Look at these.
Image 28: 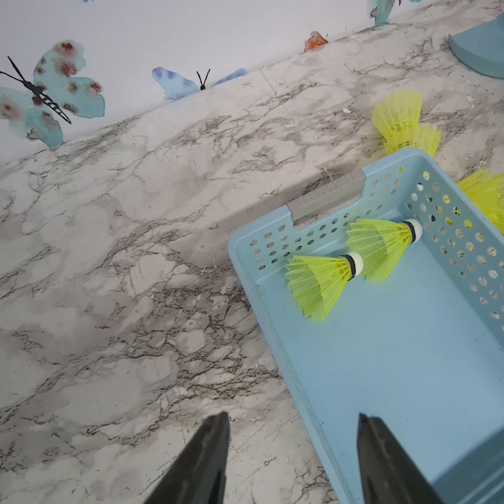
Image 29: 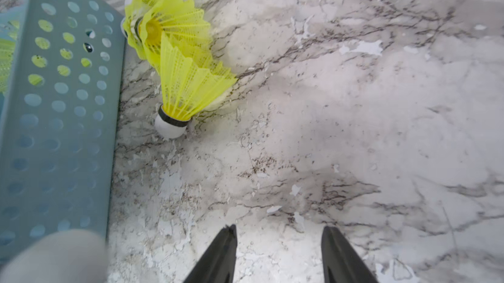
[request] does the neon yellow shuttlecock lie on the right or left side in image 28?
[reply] right
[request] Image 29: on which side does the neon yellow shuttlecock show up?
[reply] left
